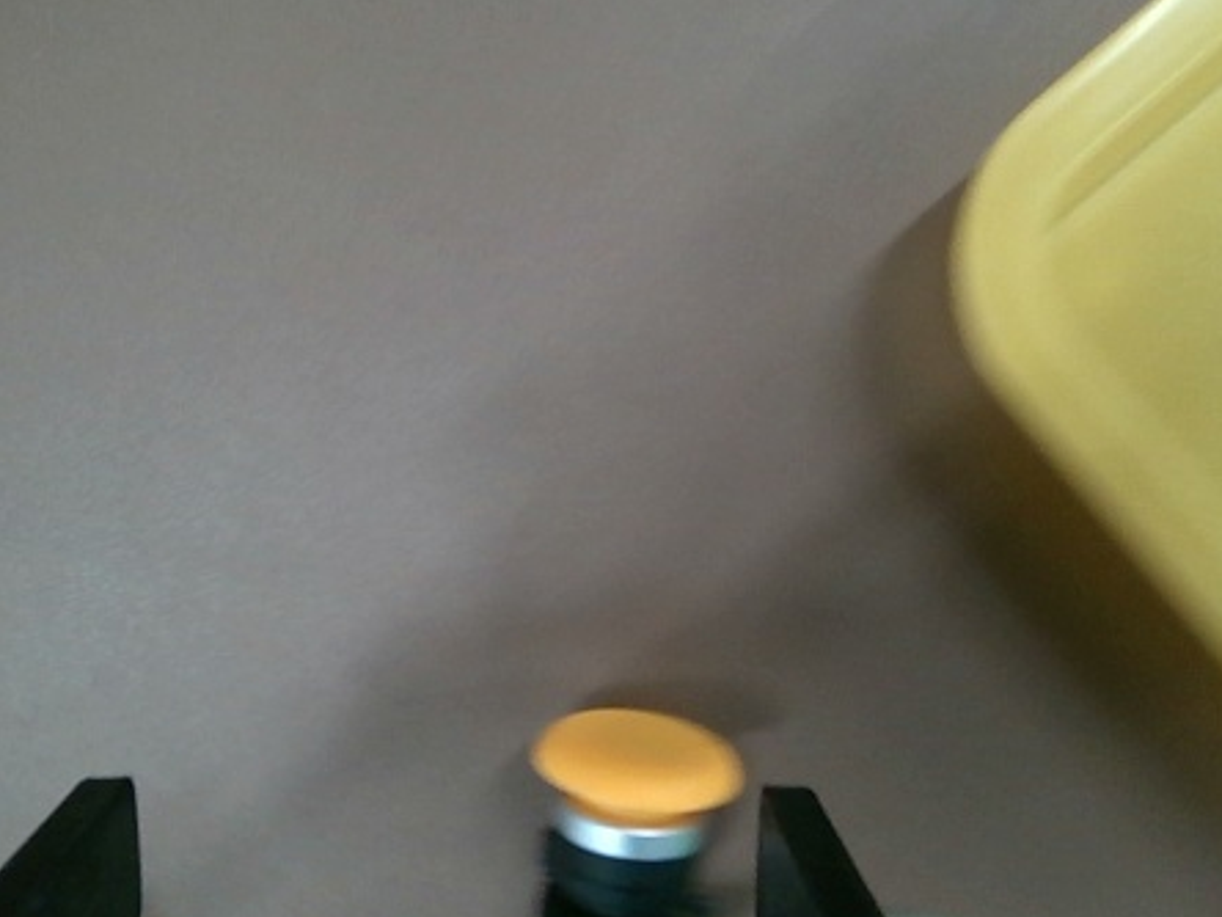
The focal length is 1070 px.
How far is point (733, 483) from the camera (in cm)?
22.7
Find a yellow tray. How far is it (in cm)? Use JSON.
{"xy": [1179, 251], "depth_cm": 21.7}
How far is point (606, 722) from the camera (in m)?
0.215
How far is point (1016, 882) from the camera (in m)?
0.224
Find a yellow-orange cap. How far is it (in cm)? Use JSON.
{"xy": [637, 769], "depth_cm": 20.6}
